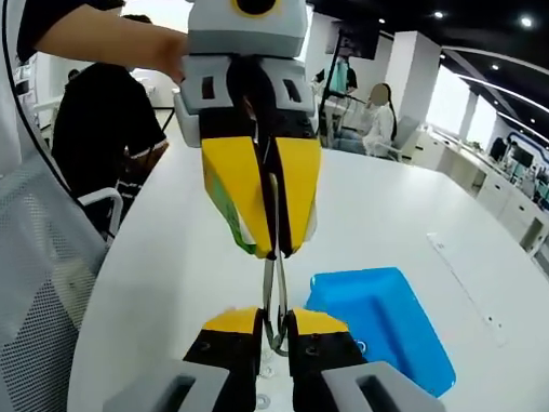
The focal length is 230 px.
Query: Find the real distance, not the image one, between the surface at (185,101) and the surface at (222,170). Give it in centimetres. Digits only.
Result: 4.9
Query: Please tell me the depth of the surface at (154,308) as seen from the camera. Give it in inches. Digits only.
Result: 8.1
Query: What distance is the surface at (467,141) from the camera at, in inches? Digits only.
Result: 159.9
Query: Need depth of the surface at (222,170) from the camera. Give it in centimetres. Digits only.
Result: 8.7
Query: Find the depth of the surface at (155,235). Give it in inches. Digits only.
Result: 11.6
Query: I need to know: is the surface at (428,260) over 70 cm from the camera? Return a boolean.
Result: false
